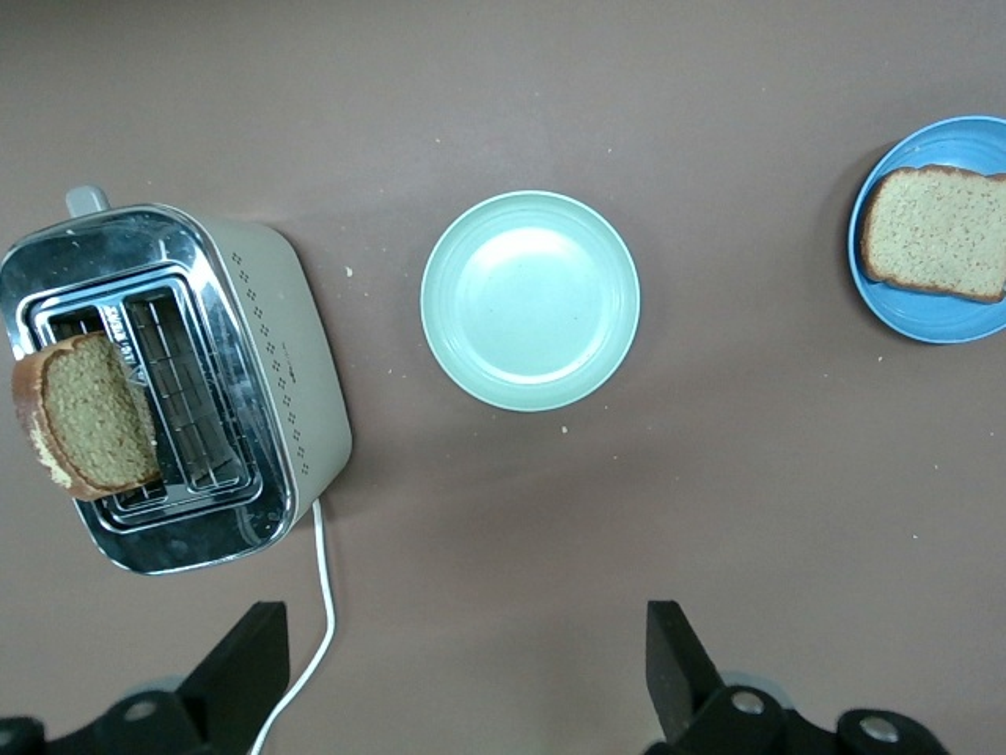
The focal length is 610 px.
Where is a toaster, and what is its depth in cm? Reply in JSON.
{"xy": [205, 305], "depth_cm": 39.4}
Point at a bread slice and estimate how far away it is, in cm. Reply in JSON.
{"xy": [934, 227], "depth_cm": 54.3}
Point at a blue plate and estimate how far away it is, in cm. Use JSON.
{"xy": [969, 142], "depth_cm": 54.8}
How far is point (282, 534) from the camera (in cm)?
43.0
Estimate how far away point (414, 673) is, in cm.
64.0
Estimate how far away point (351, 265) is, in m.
0.57
